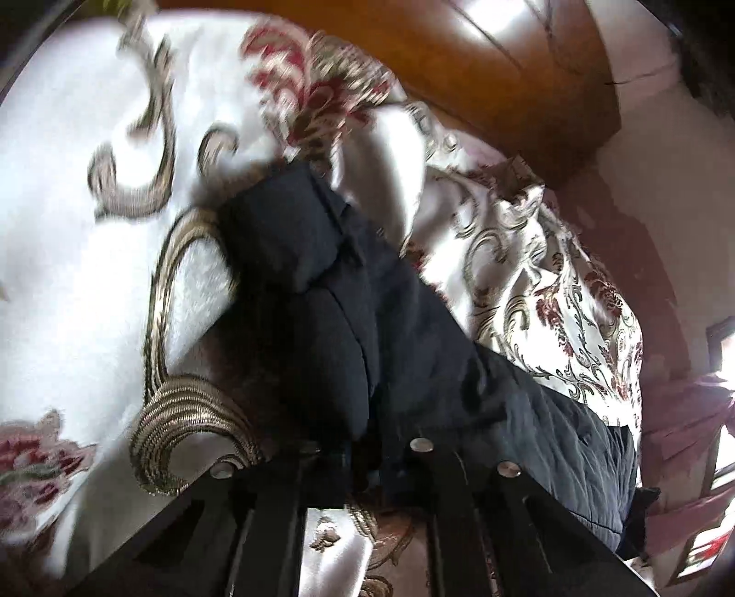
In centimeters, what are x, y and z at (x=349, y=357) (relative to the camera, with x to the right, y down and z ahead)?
(-0.4, 1.3, 9.2)

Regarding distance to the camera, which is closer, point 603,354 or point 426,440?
point 426,440

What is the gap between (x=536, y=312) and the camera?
1.173 ft

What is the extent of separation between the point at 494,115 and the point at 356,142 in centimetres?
59.3

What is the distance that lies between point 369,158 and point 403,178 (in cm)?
3.3

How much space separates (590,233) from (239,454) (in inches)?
57.77

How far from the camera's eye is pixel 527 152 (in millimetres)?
721

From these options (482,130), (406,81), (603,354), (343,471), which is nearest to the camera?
(343,471)

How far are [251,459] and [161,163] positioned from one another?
0.10m

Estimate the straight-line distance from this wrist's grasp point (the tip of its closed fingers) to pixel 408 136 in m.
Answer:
0.21

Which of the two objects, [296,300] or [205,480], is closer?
[205,480]

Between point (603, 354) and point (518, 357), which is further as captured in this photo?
point (603, 354)

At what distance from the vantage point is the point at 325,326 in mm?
90

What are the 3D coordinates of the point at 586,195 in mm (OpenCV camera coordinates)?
(1050, -569, 927)

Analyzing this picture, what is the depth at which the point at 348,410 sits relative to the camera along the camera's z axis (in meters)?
0.09

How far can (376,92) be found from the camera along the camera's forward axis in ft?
0.59

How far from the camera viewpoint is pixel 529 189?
35.0 centimetres

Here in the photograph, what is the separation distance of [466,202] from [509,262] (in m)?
0.08

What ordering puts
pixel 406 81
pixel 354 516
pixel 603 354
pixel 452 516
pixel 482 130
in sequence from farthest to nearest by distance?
pixel 482 130 > pixel 603 354 > pixel 406 81 > pixel 354 516 > pixel 452 516

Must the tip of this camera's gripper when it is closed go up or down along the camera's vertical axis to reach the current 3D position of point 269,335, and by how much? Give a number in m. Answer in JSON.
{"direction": "up", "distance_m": 0.028}

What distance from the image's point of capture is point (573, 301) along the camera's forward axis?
20.95 inches

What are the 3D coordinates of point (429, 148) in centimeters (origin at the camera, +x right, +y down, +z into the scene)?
(7.1, -17.9, 25.7)

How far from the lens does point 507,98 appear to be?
1.529 ft

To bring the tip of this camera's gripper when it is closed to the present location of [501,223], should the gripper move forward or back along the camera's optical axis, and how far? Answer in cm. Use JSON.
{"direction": "forward", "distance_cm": 12.6}

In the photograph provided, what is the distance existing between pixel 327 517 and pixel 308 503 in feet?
0.13

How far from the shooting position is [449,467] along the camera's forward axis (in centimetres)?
7.1

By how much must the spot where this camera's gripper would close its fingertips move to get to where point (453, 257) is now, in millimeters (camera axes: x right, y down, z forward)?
(82, -89, 113)
